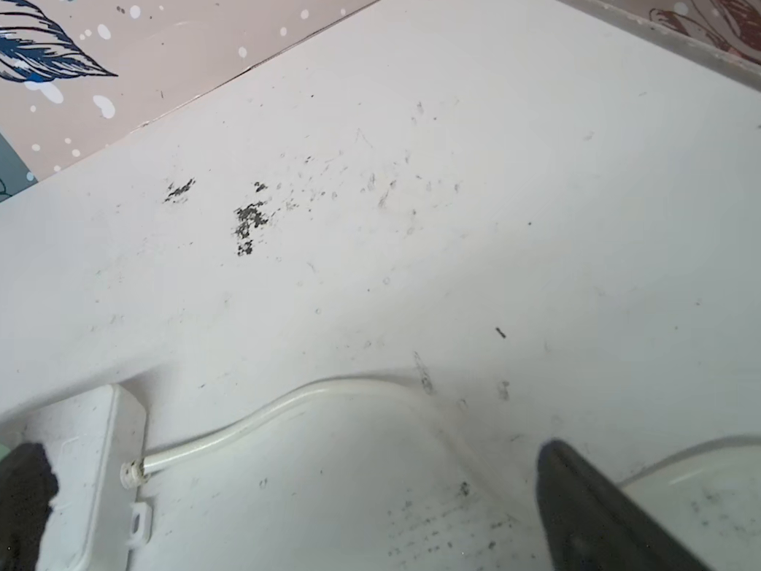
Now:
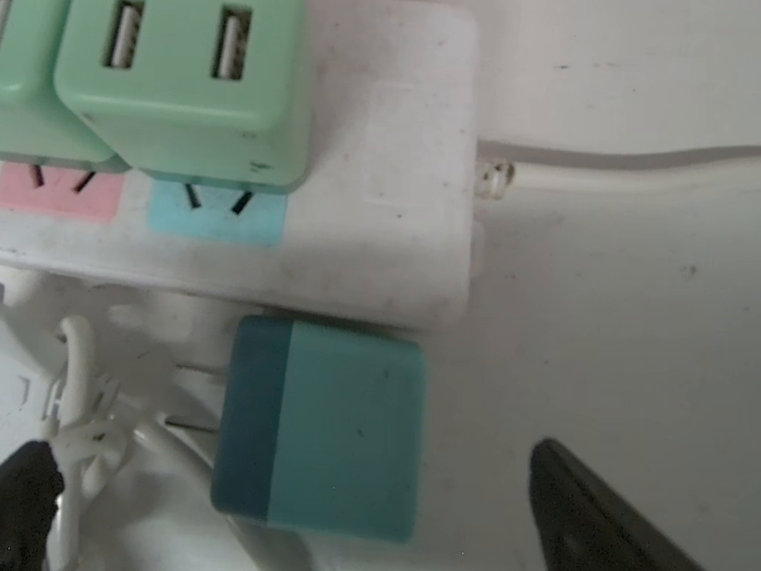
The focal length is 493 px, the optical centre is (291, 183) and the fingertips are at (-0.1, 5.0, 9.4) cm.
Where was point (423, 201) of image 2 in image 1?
[74, 499]
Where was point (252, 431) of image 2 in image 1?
out of view
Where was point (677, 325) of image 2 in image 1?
[256, 522]
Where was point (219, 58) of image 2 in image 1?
out of view
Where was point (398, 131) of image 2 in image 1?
[67, 465]
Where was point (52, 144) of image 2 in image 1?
out of view
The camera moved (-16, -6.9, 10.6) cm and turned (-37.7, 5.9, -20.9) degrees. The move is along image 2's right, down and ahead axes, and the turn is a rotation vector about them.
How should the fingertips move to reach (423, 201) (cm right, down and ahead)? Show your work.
Match in image 1: (74, 499)
Lens distortion: small
Corrected for the turn = (74, 499) rotated by (37.7, -5.9, 20.9) degrees = (4, 55)
Parallax in x = 4 - 423 = -419 px
Pixels from centre = 4 - 291 = -287 px
Depth = (focal length * move right - pixels from centre * move ahead) / parallax = (493 * (-16) - (-287) * 10.6) / (-419) = (-7888 - (-3042.2)) / (-419) = -4845.8 / (-419) = 11.6 cm
Right of the camera = (x - centre x) * depth / focal length = (423 - 291) * 11.6 / 493 = 3.1 cm
Down from the camera = (y - centre y) * depth / focal length = (201 - 183) * 11.6 / 493 = 0.4 cm
Offset = (right, down, depth) - fingertips = (3.1, 0.4, 11.6) - (-0.1, 5.0, 9.4) = (3.2, -4.6, 2.2) cm
Between the fingers? no
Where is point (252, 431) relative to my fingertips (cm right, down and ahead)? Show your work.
Match in image 1: out of view, so can't triangulate
Depth by eye ≈ 11.1 cm
Right of the camera ≈ -0.9 cm
Down from the camera ≈ 5.2 cm
Offset = (right, down, depth) - fingertips = (-0.9, 5.2, 11.1) - (-0.1, 5.0, 9.4) = (-0.8, 0.2, 1.7) cm
Between the fingers? maybe
